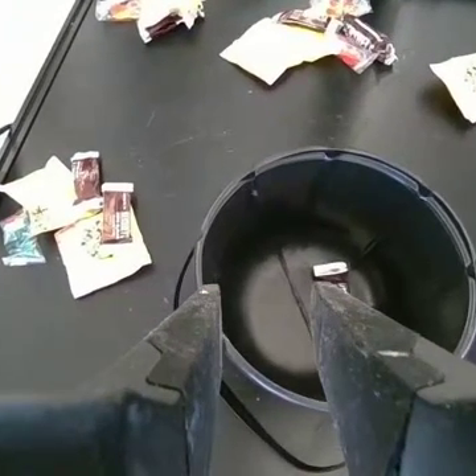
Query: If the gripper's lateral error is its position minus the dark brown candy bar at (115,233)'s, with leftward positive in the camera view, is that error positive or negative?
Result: Negative.
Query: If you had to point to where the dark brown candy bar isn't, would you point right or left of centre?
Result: Right.
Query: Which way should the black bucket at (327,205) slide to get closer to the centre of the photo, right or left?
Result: Left.
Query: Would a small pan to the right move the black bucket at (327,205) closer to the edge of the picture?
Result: No.
